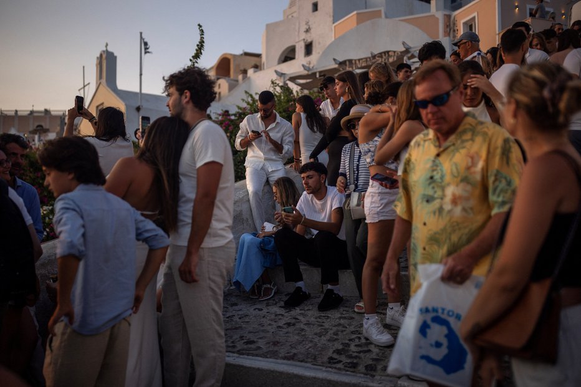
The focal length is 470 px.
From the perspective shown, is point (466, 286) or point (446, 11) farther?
point (446, 11)

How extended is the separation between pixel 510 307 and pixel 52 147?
2392mm

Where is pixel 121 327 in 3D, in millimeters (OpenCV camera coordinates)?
(-946, 749, 2646)

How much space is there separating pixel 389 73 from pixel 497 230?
10.5ft

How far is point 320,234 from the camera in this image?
520 centimetres

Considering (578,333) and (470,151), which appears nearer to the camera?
(578,333)

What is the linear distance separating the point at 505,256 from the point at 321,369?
82.1 inches

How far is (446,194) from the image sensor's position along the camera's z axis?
88.6 inches

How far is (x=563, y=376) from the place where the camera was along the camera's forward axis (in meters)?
1.72

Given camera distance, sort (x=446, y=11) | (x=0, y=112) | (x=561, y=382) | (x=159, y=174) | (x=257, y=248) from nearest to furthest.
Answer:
(x=561, y=382) < (x=159, y=174) < (x=257, y=248) < (x=446, y=11) < (x=0, y=112)

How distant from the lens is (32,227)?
3.61 meters

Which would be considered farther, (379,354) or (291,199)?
(291,199)

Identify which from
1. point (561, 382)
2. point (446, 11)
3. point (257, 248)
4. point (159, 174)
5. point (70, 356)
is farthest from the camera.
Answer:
point (446, 11)

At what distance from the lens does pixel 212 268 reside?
306 cm

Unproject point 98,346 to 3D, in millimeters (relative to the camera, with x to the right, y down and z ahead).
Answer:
(-1030, 824, 2543)

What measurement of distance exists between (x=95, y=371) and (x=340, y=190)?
290cm

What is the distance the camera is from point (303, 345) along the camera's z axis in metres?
3.97

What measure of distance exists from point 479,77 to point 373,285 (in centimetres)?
180

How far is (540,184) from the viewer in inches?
67.1

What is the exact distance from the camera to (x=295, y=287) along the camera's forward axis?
18.2ft

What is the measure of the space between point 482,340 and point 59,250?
6.54ft

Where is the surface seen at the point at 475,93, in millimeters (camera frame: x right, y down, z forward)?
(1395, -750, 3561)

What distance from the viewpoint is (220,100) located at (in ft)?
123
